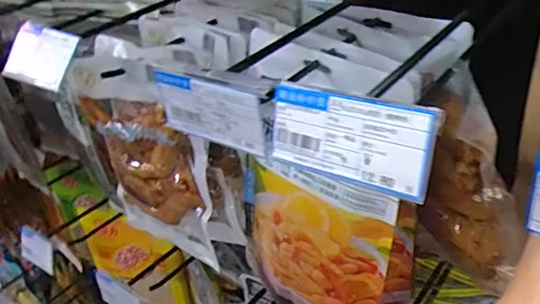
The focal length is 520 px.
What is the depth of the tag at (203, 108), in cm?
29.5
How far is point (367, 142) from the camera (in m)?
0.235
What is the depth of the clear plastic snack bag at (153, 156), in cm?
47.8
